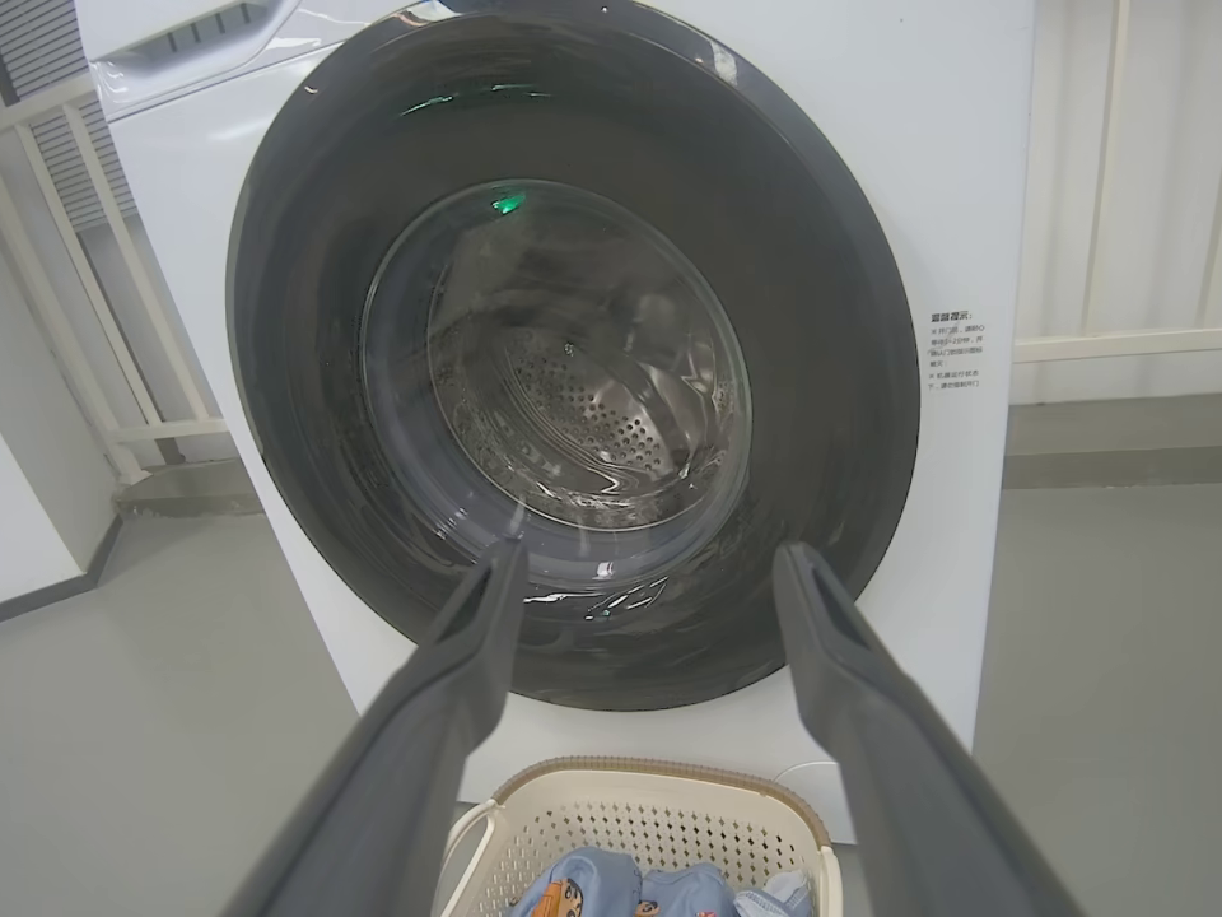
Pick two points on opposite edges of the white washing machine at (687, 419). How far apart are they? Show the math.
Physical size ~ 59.7 cm
Endpoints: (227, 419), (1004, 419)
Size in the image = 1004 - 227 = 777 px
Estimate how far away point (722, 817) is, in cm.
55.8
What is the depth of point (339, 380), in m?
0.484
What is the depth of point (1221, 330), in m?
1.118
